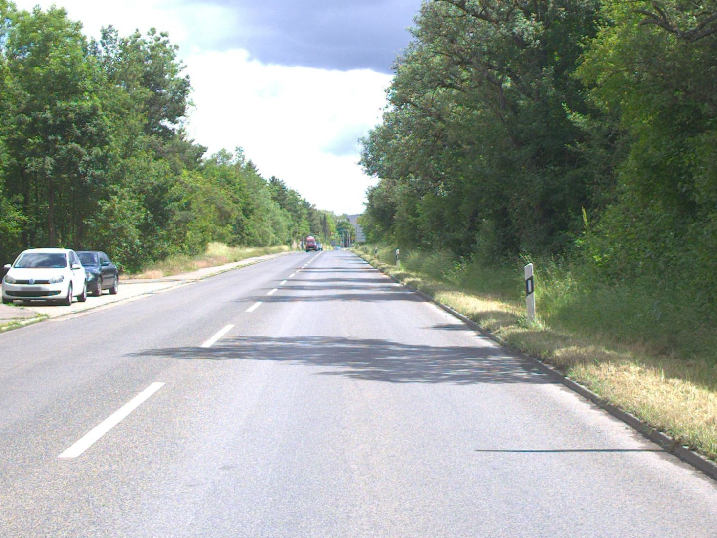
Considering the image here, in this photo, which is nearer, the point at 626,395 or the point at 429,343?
the point at 626,395

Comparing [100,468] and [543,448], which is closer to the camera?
[100,468]

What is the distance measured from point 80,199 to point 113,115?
17.5 ft

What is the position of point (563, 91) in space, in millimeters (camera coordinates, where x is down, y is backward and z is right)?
(-4398, -41763, 5112)

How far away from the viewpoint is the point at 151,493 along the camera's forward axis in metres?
10.00

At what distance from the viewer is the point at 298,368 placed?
1961cm

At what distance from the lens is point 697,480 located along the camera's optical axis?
35.4 ft

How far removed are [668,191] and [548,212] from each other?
40.7 ft

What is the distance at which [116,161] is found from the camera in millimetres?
75659

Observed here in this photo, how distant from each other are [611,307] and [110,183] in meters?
48.4

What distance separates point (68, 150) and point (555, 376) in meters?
57.2

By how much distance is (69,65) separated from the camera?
74.7 meters

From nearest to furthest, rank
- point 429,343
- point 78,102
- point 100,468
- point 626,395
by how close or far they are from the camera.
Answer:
point 100,468, point 626,395, point 429,343, point 78,102

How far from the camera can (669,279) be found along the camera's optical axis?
2725cm

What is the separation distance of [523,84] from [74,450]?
1654 inches

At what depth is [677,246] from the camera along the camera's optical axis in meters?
27.7

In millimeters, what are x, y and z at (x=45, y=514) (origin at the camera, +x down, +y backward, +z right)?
(1346, -9255, -1731)

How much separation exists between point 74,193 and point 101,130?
5.17 metres

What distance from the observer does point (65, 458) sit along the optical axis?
37.6ft

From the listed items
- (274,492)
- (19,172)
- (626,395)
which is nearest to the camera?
(274,492)

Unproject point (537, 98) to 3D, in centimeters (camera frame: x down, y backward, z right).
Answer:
(-434, -4293, 460)

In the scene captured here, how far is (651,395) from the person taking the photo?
48.2 ft
